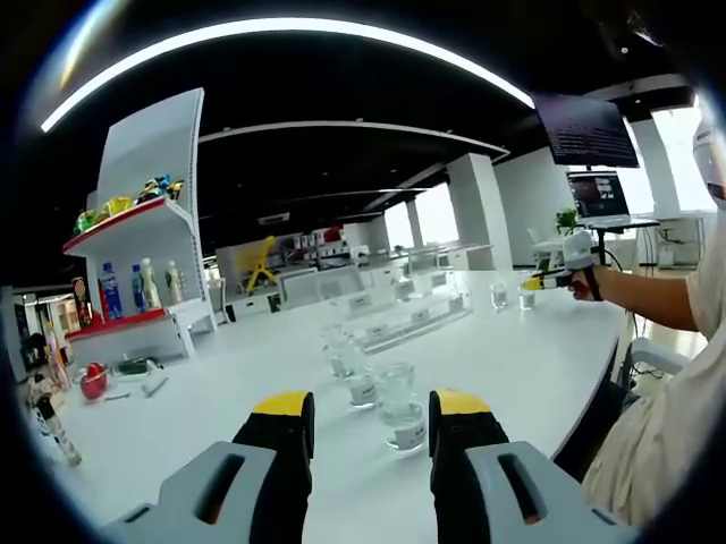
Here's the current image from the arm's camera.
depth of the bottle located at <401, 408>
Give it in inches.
Approx. 7.7 inches
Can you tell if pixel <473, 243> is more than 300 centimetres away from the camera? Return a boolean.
True
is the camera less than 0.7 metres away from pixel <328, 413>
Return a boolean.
True
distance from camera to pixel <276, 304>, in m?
Approx. 2.393 metres
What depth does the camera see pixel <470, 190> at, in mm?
Approx. 4255 millimetres
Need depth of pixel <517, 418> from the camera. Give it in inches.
Approx. 7.4 inches
